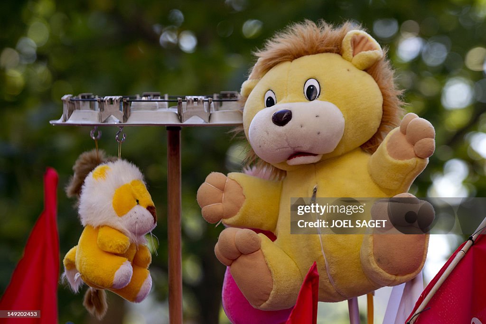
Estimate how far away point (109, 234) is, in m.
2.93
